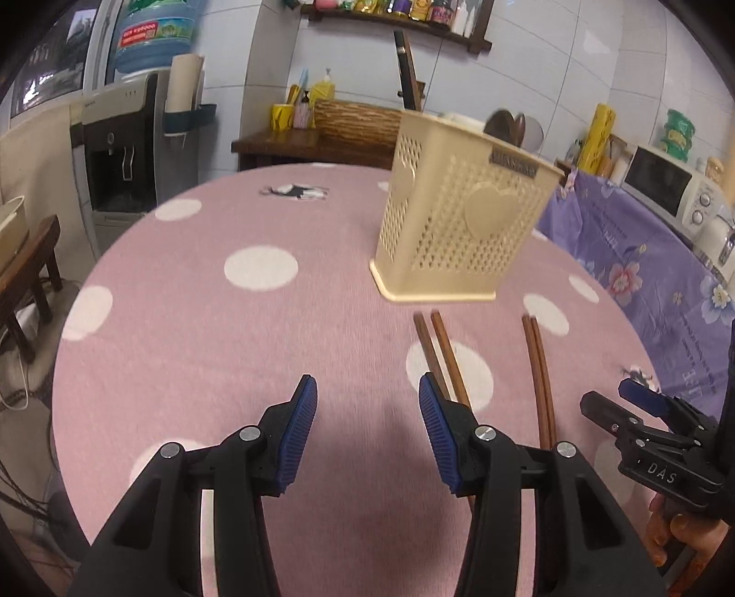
> Where along the depth axis is the surface at 602,323, counting from the camera? Roughly is fine.
Close to 12 inches.
> Camera distance of the surface at 426,464? Roughly is fine.
Around 6 inches.
> Report the depth value at the surface at 212,253. Roughly is fine.
It's about 10 inches away.
> Please estimate how far the surface at 178,375 lies from the surface at 403,406. Roughly is fine.
Looks like 6 inches.
> Could you figure out which of the surface at 403,406 and the surface at 452,449 is farther away?
The surface at 403,406 is further away.
> Find the distance between the surface at 178,375 and the camera. Roughly is fine.
Its depth is about 6 inches.
